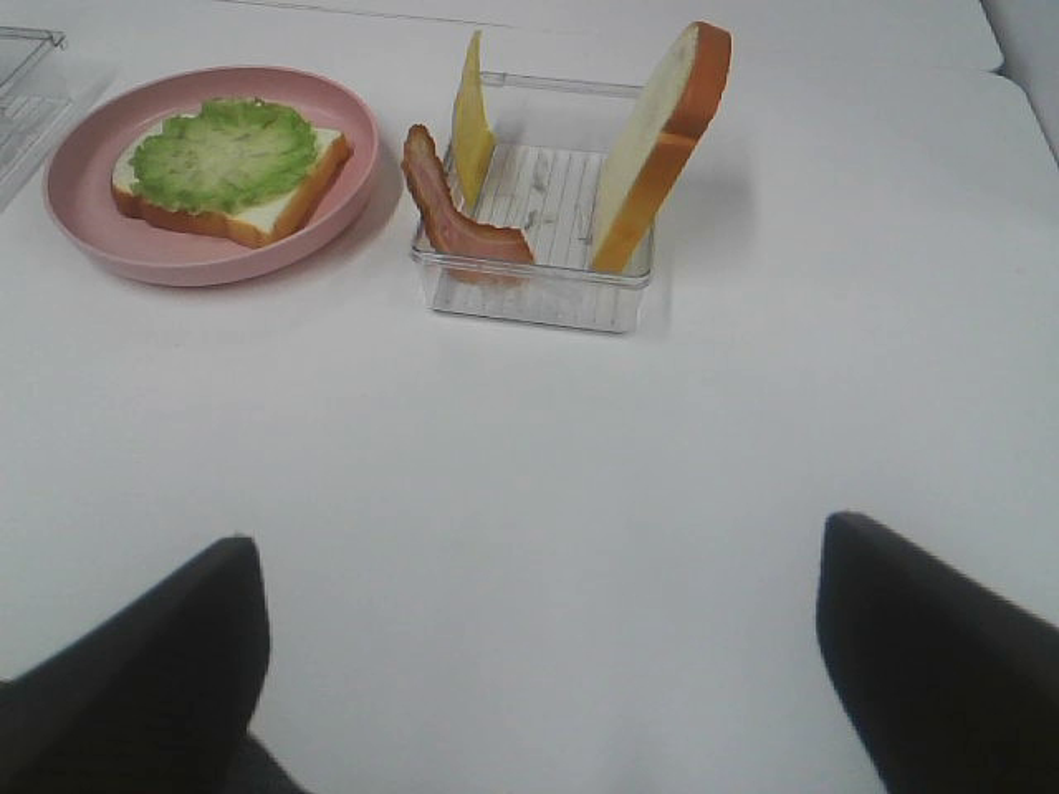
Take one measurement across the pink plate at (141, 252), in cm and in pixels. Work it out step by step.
Physical size ≈ 19.8 cm
Edges: (48, 205), (377, 147)
Size in the image = √((377 - 48)² + (205 - 147)²) = 334 px
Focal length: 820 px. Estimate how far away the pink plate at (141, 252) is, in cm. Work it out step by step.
Distance from the camera = focal length · physical size / size in the image = 820 · 19.8 / 334 = 48.6 cm
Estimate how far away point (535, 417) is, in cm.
43.4
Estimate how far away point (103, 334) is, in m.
0.469
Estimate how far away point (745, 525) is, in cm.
39.5
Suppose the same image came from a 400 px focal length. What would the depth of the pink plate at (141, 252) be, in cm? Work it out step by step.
Distance from the camera = focal length · physical size / size in the image = 400 · 19.8 / 334 = 23.7 cm
